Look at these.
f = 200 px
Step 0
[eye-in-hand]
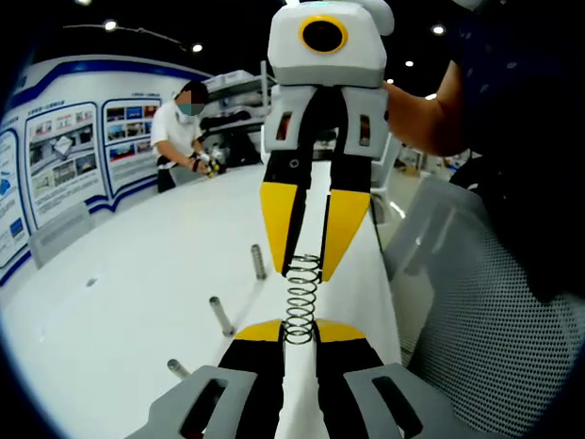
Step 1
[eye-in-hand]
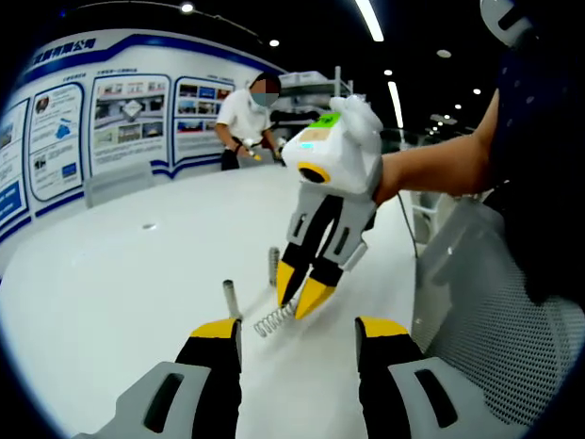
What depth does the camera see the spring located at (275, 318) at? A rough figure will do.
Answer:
0.18m.
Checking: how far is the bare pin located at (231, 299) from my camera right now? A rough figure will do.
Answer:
0.19m.
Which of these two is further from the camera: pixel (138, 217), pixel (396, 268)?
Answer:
Pixel (138, 217).
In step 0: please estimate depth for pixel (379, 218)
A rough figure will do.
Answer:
1.11m.
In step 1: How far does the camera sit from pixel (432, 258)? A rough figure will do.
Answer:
0.29m.
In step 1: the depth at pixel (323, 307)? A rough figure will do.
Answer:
0.24m.
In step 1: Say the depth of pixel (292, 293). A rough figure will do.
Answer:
0.20m.
